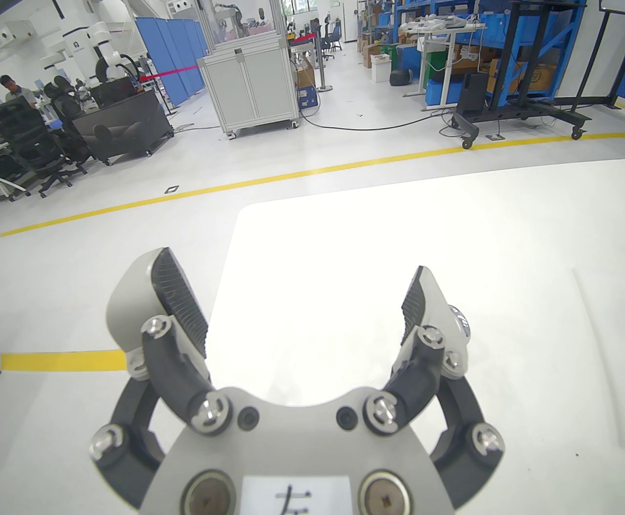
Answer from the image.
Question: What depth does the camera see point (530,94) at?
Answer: Approx. 2063 mm.

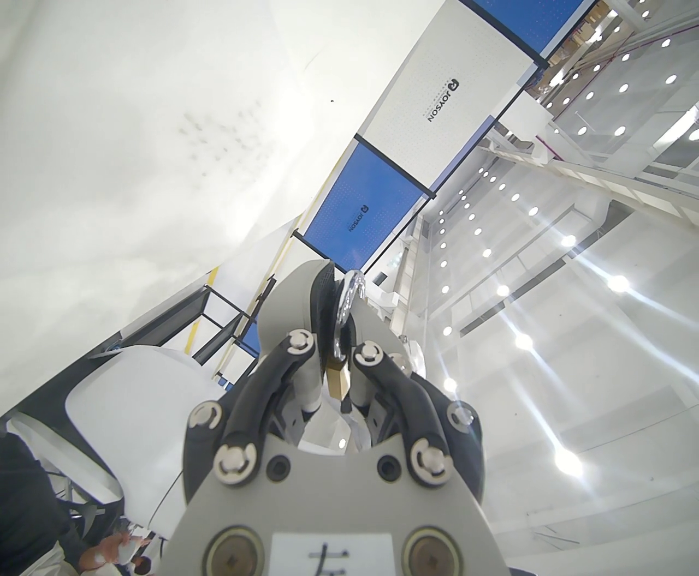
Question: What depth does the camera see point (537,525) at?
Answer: Approx. 5683 mm.

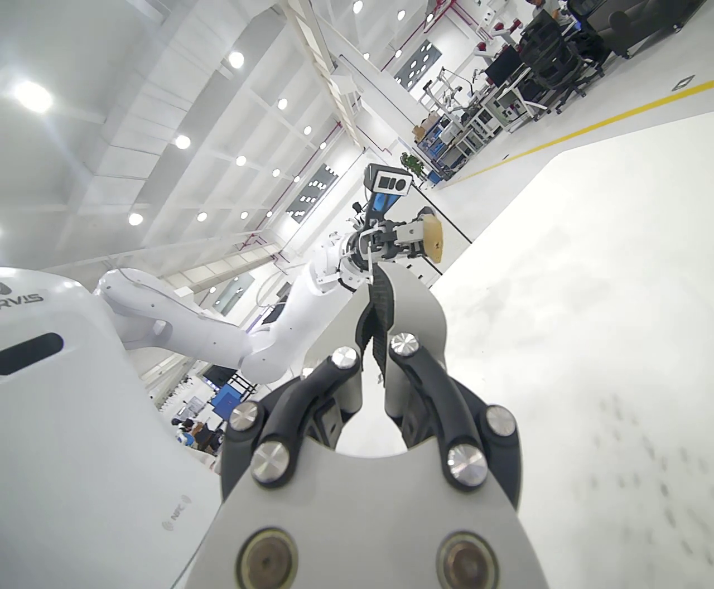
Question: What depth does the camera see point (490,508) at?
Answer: Approx. 53 mm.

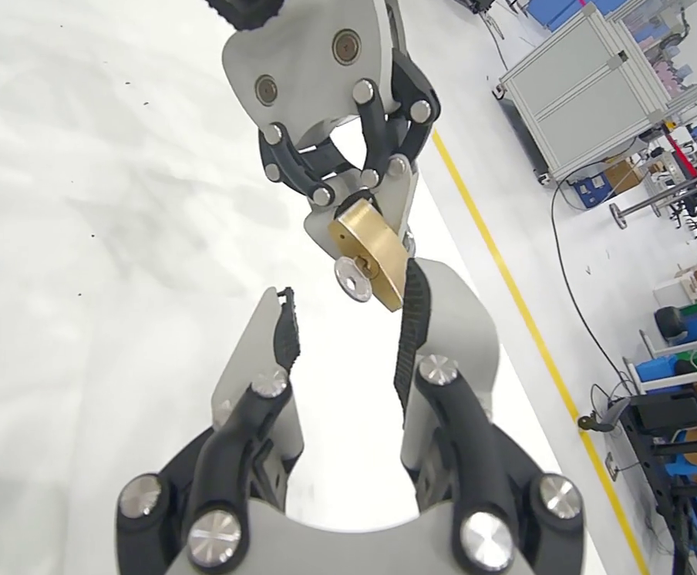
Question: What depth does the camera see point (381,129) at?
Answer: Approx. 145 mm.

